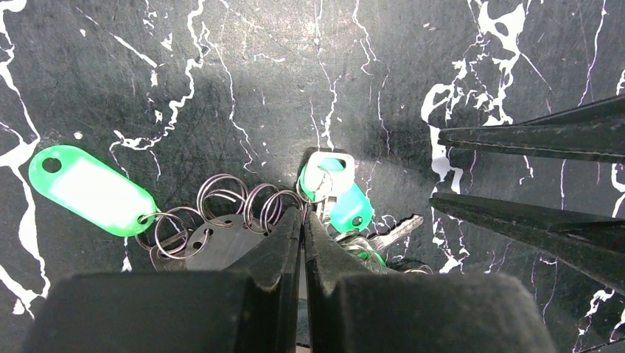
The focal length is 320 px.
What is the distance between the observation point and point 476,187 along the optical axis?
0.595ft

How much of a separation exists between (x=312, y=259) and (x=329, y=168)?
0.237 feet

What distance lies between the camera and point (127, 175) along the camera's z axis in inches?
5.32

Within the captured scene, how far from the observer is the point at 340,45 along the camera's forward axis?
0.142 m

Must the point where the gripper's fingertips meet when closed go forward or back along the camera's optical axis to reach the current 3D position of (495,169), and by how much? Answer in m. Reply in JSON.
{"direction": "forward", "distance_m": 0.032}

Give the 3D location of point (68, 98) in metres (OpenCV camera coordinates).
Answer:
(-0.092, -0.032, 0.122)

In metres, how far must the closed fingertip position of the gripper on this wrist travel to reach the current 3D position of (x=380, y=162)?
0.050

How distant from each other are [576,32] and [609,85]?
0.142ft

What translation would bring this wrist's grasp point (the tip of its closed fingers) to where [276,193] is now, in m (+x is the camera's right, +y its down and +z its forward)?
(-0.012, -0.011, 0.002)

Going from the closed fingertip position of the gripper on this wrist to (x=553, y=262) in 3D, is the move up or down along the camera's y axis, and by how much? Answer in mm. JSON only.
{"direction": "down", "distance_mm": 39}

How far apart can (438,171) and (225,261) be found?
4.72 inches

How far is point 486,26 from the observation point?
0.156 metres

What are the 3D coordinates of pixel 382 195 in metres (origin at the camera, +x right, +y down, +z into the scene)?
(0.040, 0.009, 0.168)

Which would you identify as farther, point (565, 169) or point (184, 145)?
point (565, 169)

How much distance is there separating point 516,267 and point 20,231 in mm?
270

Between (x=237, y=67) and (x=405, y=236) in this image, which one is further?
(x=405, y=236)

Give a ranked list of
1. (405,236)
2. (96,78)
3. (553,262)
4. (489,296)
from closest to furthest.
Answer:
(489,296) < (96,78) < (405,236) < (553,262)

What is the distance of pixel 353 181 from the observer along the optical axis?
0.157 metres

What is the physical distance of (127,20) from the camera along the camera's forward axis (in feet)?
0.394

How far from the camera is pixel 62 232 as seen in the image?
13.5 cm

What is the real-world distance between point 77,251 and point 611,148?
19.3 cm

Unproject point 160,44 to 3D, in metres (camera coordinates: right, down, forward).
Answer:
(-0.058, -0.054, 0.125)

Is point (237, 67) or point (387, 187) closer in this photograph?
point (237, 67)

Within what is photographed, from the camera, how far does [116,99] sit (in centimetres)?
12.6

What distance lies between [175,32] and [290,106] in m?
0.055

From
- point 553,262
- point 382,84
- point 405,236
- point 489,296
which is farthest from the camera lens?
point 553,262

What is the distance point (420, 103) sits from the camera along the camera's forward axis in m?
0.159
